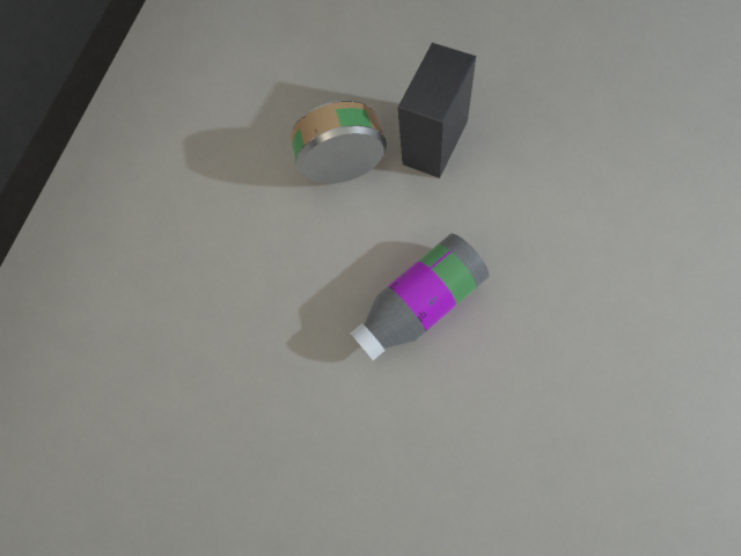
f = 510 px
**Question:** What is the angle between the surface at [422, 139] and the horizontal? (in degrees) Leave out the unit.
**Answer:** 90

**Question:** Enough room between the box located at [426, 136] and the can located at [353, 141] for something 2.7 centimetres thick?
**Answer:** No

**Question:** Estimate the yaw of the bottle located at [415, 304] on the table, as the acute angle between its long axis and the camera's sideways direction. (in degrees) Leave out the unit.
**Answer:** 40

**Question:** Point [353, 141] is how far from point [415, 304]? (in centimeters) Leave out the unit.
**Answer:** 15.2

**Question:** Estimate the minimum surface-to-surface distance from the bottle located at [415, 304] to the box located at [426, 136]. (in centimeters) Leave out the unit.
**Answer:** 7.1

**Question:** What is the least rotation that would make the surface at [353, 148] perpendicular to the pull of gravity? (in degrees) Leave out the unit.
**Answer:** 90

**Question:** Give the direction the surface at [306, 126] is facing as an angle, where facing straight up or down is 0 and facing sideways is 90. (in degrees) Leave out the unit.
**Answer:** 33

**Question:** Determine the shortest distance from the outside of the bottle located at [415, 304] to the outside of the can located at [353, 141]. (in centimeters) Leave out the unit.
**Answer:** 10.0

